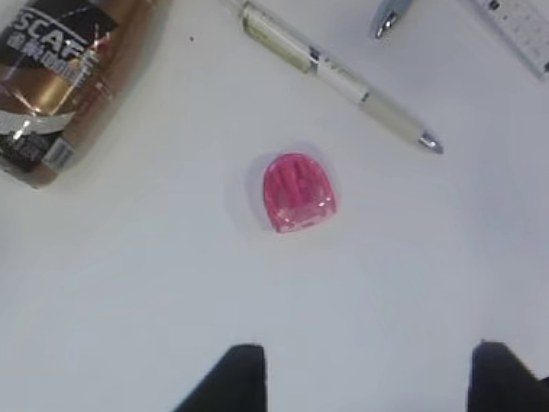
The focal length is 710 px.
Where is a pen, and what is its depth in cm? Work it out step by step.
Location: (333, 76)
Edge pixels: (226, 0), (441, 153)
Size in the image = sqrt((441 - 226)**2 + (153 - 0)**2) = 264 px
Real size ~ 14.9 cm
Depth = focal length * real size / size in the image = 710 * 14.9 / 264 = 40.1 cm
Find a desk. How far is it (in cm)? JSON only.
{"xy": [110, 276], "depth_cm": 38.0}
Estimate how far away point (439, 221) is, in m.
0.41
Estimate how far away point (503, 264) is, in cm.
41.2
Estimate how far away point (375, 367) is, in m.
0.40
